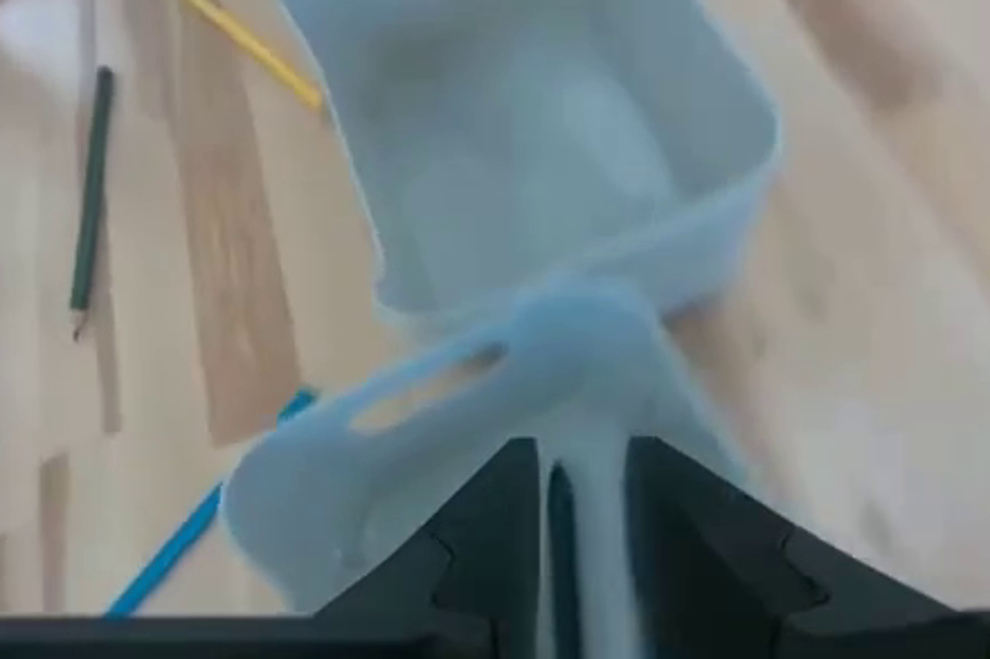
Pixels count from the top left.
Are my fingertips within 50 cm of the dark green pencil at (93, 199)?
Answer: yes
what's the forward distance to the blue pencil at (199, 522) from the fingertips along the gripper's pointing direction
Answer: 16.2 cm
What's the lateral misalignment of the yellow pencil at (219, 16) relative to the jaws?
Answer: left by 18.1 cm
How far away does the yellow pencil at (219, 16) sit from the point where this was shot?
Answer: 41.8 cm
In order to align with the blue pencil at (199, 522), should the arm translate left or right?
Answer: left
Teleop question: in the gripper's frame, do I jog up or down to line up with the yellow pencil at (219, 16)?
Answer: up
